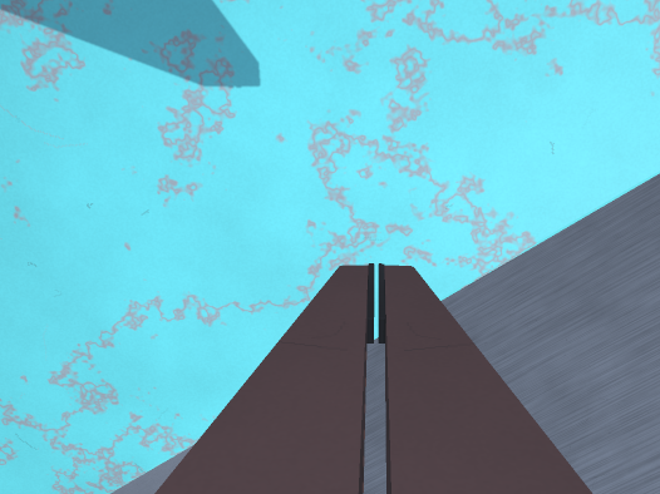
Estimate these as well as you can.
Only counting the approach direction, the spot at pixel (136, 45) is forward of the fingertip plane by 0.053 m.
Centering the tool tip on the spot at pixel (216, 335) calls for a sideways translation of 0.051 m to the left.
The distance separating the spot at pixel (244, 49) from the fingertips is 0.073 m.
